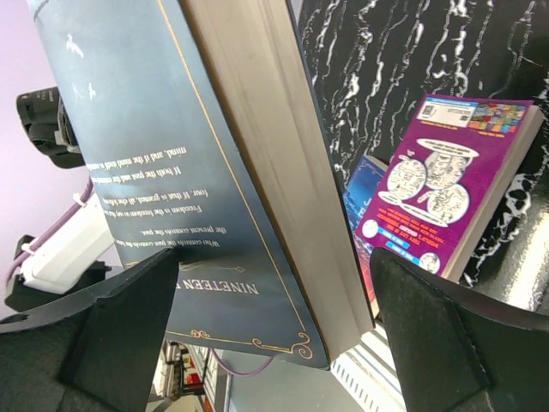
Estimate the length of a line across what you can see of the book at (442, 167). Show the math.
Actual size ≈ 13.1 cm
Endpoints: (399, 145), (500, 198)
Size in the image = √((500 − 399)² + (198 − 145)²) = 114 px
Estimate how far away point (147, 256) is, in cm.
15.8
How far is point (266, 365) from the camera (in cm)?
72.5
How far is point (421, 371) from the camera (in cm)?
9.8
